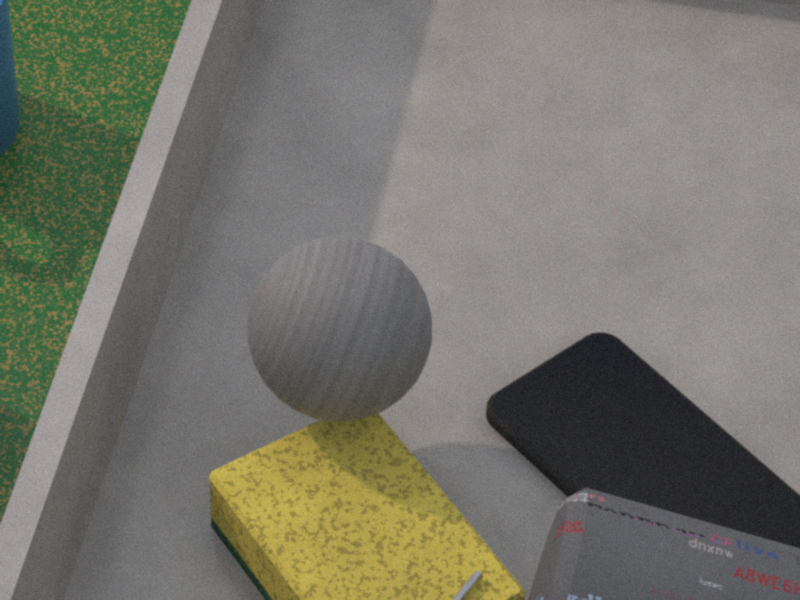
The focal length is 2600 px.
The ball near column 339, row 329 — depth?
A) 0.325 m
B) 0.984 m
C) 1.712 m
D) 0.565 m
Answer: B) 0.984 m
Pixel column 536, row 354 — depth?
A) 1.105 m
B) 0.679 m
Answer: A) 1.105 m
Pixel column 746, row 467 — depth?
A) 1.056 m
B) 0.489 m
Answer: A) 1.056 m
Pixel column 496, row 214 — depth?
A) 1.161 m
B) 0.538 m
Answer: A) 1.161 m
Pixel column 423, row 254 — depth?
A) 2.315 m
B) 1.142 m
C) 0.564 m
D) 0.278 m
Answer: B) 1.142 m
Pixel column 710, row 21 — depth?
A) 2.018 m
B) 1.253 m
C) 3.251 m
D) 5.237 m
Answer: B) 1.253 m
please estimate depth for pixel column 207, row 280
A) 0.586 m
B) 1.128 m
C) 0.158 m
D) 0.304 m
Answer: B) 1.128 m
